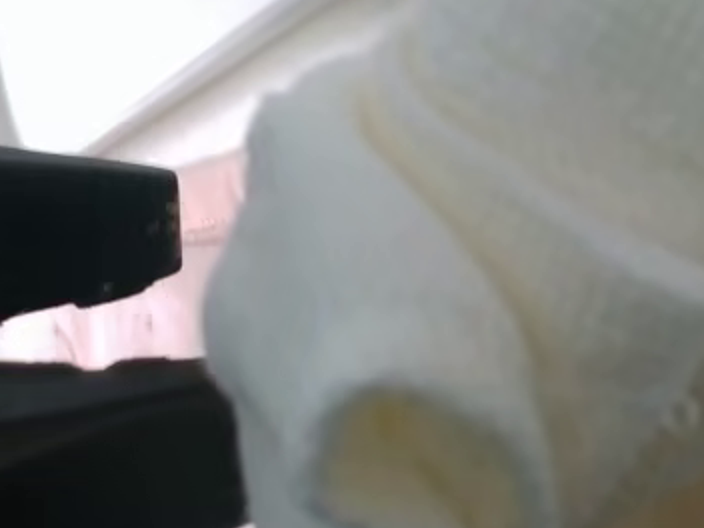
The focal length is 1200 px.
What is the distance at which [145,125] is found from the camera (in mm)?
312

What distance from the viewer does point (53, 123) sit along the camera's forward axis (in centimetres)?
37.1

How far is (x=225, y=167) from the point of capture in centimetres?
26.9

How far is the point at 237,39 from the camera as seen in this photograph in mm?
263

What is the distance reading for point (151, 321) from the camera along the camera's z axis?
0.31 metres

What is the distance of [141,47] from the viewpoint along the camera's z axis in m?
0.31

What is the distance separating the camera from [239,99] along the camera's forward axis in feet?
0.87

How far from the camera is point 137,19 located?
1.016 feet

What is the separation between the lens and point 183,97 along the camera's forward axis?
0.29 m
